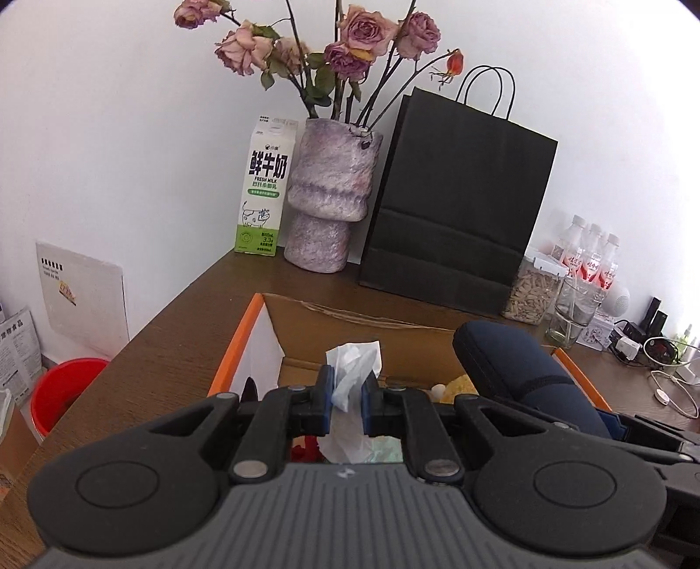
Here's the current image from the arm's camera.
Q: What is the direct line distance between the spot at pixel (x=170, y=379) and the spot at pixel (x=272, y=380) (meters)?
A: Best guess: 0.093 meters.
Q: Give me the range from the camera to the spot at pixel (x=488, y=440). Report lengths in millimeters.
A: The depth is 66 millimeters.
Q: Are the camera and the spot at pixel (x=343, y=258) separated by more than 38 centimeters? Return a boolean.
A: true
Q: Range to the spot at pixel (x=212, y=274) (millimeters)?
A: 442 millimeters, roughly.
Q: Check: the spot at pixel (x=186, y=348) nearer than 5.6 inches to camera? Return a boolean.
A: false
